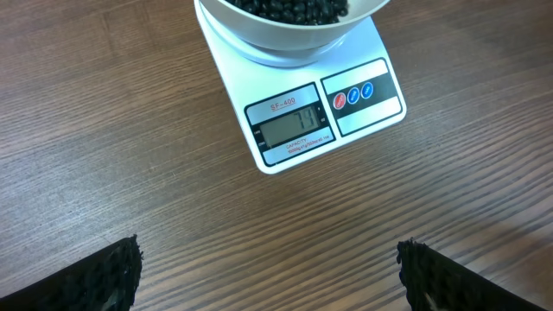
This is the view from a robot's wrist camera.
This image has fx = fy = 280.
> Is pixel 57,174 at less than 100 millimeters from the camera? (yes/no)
no
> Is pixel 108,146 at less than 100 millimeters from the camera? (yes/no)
no
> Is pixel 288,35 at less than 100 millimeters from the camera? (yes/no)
no
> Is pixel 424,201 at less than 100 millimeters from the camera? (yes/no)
no
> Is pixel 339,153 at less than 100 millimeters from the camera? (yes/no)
no
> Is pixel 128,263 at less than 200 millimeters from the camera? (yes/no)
yes
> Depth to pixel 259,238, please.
Maybe 247 millimeters.
